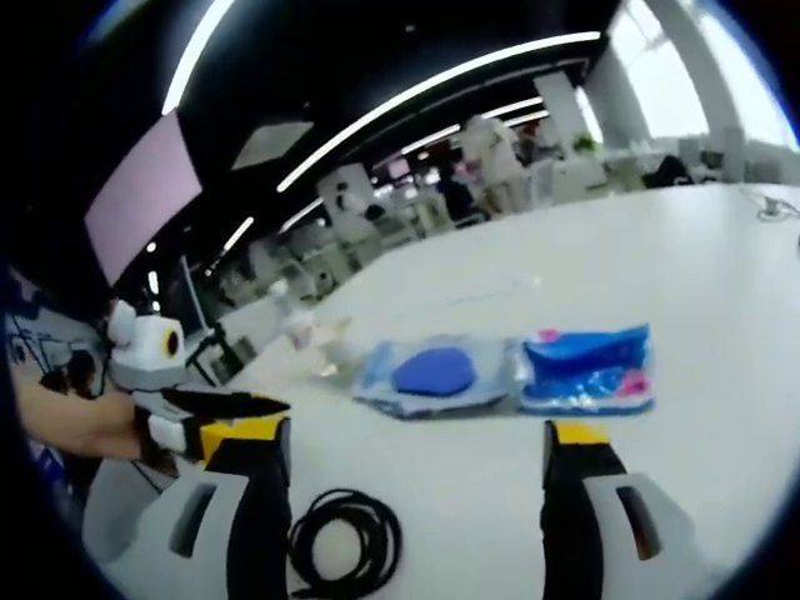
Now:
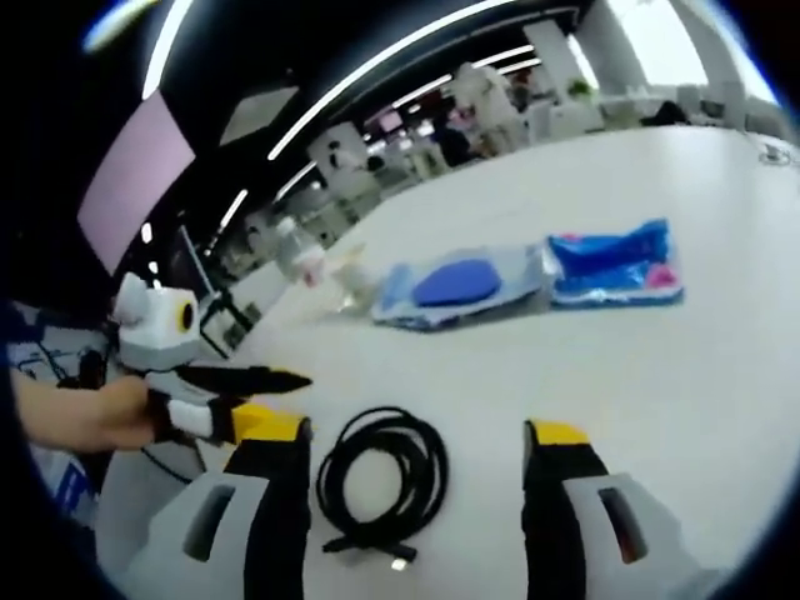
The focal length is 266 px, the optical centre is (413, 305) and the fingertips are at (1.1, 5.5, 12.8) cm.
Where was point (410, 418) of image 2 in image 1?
[374, 501]
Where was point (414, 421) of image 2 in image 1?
[377, 504]
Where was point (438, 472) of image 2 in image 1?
[392, 549]
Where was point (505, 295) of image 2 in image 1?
[476, 395]
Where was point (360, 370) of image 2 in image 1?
[336, 445]
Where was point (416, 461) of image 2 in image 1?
[375, 535]
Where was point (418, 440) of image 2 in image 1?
[378, 519]
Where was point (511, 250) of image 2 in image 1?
[491, 342]
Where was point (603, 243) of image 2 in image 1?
[579, 348]
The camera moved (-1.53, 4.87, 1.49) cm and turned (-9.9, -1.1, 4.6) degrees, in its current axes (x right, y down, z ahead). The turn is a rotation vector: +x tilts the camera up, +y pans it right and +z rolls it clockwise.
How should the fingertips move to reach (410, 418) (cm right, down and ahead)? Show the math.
Match in image 1: (374, 501)
Lens distortion: too large to triangulate
Depth ≈ 19.1 cm
Right of the camera ≈ -0.2 cm
Down from the camera ≈ 8.7 cm
From the fingertips = (right, down, depth) − fingertips = (-0.2, 8.7, 19.1) − (1.1, 5.5, 12.8) = (-1.3, 3.2, 6.3) cm
Would closing now pinch that exact spot? no
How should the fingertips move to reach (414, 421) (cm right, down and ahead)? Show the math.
Match in image 1: (377, 504)
Lens distortion: too large to triangulate
Depth ≈ 18.8 cm
Right of the camera ≈ 0.1 cm
Down from the camera ≈ 8.9 cm
From the fingertips = (right, down, depth) − fingertips = (0.1, 8.9, 18.8) − (1.1, 5.5, 12.8) = (-1.0, 3.4, 6.0) cm
Would closing now pinch that exact spot? no
